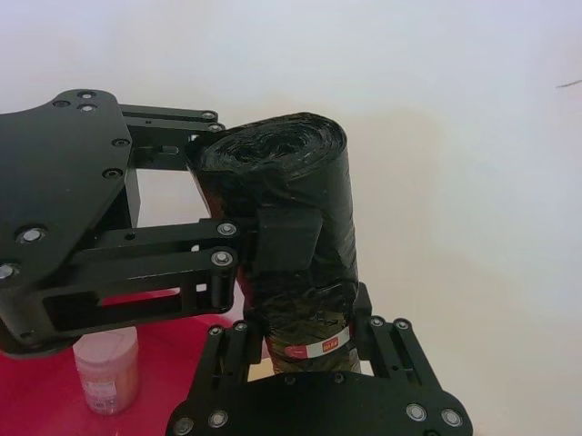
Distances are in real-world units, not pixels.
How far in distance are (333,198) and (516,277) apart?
0.579ft

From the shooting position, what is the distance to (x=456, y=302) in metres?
0.253

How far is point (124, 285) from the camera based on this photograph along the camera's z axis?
3.06 inches

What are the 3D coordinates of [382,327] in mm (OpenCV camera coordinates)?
(37, 45, 148)

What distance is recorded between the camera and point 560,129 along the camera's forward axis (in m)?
0.183

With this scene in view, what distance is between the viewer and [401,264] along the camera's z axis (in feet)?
0.855

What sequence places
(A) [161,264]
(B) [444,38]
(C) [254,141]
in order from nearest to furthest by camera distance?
1. (A) [161,264]
2. (C) [254,141]
3. (B) [444,38]

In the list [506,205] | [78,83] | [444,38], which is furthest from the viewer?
[78,83]

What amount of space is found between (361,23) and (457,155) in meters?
0.096

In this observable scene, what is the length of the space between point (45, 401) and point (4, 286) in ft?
1.137

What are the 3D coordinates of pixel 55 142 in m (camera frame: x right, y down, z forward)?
(-0.066, -0.021, 0.098)

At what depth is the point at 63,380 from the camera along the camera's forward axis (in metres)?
0.342

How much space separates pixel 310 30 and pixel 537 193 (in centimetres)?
16.6

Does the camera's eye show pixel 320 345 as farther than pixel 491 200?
No

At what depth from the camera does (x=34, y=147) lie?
9.5cm

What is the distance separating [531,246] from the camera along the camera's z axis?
0.703ft

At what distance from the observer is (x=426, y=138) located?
0.710 feet

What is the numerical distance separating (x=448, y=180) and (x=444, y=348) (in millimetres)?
135

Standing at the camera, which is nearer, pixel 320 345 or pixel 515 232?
pixel 320 345

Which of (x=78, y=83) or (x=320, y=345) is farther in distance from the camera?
(x=78, y=83)

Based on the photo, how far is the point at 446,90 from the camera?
200 mm

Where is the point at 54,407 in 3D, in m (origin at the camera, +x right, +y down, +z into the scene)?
(-0.216, 0.172, 0.321)

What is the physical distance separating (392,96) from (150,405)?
342 mm
